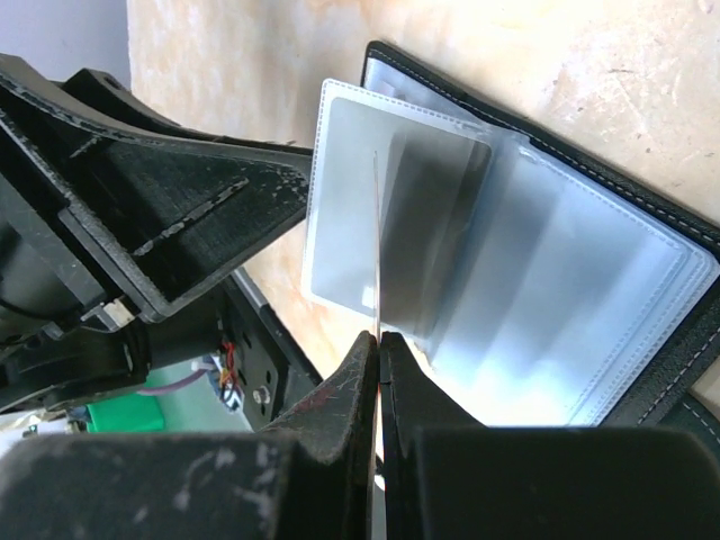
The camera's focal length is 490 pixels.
Operator: How far off is the surface at (455,255) from whoever took this picture?
Robot: 16.6 centimeters
Operator: Which has the larger distance to the camera, the surface at (195,322) or the surface at (45,340)?
Robot: the surface at (195,322)
Operator: The surface at (278,201) and the surface at (195,322): distance?
Robot: 20.7 centimeters
Operator: Depth check: which is nearer the camera, the surface at (278,201) or the surface at (363,433)?
Robot: the surface at (363,433)
Operator: What's the camera depth reading for the surface at (365,78)?
Robot: 19.6 centimeters
